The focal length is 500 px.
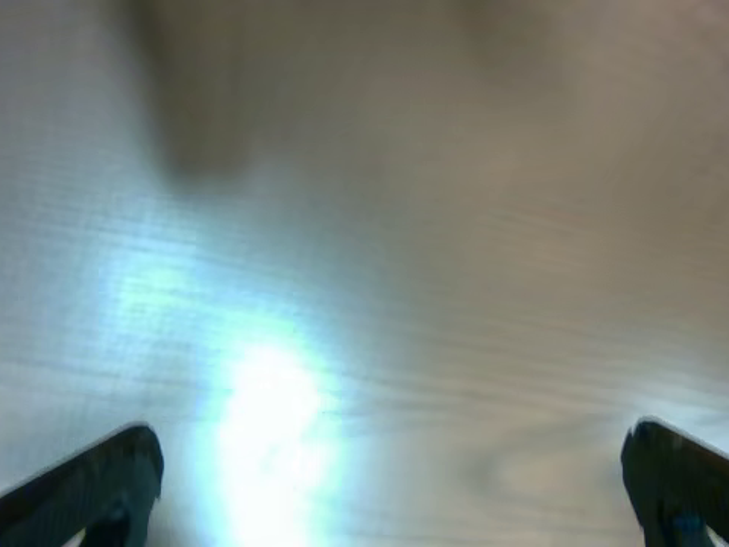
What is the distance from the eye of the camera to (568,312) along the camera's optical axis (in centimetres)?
23.2

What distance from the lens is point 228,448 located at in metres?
0.216

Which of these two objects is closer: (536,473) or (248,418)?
(248,418)

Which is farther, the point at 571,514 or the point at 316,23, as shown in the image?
the point at 571,514

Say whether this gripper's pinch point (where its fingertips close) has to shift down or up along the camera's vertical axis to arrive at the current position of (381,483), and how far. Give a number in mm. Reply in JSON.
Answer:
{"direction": "down", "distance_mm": 70}

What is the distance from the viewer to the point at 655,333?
0.250 m

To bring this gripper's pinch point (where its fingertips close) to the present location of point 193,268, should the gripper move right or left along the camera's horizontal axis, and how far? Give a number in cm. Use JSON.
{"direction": "left", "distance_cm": 6.7}

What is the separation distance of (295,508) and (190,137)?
174 millimetres

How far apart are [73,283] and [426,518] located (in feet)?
0.666

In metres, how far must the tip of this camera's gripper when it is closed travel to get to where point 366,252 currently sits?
0.110

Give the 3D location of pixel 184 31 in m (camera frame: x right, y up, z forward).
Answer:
(-0.055, 0.075, 0.156)

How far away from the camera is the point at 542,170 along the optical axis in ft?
0.659

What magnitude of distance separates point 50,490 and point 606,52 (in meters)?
0.217

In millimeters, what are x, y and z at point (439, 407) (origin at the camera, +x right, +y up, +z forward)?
(36, -64, 234)

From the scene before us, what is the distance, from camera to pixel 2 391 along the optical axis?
0.604 ft

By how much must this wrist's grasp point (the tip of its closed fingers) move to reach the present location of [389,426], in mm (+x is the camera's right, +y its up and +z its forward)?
(7, -38, 136)

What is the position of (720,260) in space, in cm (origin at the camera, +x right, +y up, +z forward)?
(18.4, 0.7, 24.2)

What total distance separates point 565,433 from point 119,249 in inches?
9.19

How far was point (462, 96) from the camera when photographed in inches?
7.17

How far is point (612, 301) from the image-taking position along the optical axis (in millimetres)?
236

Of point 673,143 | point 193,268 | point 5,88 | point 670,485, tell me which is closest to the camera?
point 670,485

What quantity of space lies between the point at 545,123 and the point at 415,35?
64mm

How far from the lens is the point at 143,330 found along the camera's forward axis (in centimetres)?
18.8

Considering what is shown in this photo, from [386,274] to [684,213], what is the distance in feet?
0.488

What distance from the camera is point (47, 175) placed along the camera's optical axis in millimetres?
162

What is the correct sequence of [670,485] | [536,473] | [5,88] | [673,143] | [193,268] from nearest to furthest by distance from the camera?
[670,485]
[5,88]
[193,268]
[673,143]
[536,473]

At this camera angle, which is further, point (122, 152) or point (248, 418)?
point (248, 418)
